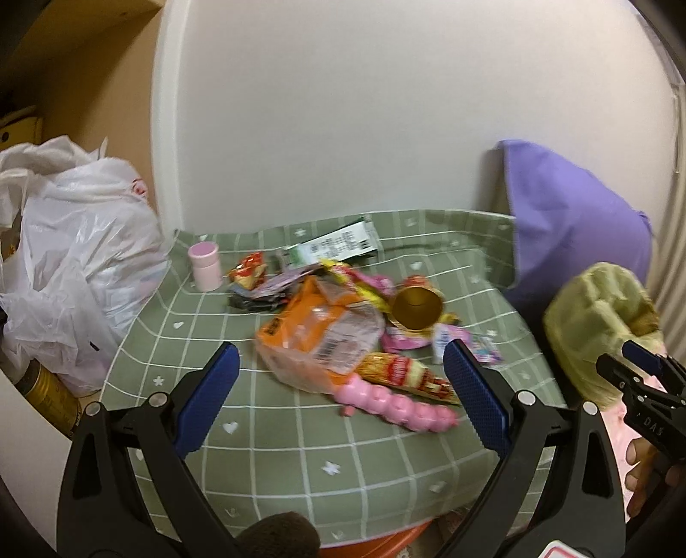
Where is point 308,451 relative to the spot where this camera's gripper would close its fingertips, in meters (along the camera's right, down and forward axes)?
(-0.028, 0.130, 0.077)

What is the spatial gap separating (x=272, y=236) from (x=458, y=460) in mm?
429

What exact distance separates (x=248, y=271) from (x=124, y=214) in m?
0.217

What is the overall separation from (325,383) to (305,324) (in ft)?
0.299

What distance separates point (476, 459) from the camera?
199 mm

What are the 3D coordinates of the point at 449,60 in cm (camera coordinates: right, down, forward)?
(19.1, -37.2, 31.4)

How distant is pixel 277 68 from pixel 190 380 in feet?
1.387

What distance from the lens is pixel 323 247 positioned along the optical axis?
411 millimetres

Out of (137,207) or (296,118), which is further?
(296,118)

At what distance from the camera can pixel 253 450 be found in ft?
0.654

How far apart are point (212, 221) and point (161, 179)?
12.7 cm

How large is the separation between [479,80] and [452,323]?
435mm

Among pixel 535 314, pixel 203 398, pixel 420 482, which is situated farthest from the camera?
pixel 535 314

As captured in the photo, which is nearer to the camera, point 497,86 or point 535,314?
point 497,86

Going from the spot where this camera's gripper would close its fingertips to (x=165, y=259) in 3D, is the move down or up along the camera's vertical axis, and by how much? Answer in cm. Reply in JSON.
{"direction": "up", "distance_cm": 5.7}

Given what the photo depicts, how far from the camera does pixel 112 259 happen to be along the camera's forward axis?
21.2 cm

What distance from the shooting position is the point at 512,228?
1.327 feet

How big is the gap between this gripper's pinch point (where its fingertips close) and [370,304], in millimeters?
192

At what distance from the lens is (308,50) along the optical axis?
29.3 centimetres

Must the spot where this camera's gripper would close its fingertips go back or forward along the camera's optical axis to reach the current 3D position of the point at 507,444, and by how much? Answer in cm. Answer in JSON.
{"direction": "back", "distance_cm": 7.8}

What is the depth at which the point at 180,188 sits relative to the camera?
15.11 inches

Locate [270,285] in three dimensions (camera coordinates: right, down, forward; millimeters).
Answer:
(-95, 14, 359)

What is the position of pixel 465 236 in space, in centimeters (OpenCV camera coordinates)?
(23.7, -7.4, 45.3)

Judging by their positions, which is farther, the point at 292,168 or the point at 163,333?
the point at 292,168

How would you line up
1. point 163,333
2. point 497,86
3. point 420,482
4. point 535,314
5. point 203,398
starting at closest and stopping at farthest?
point 203,398, point 420,482, point 163,333, point 497,86, point 535,314

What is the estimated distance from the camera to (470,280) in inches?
16.00

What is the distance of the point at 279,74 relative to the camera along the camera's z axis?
0.311 m
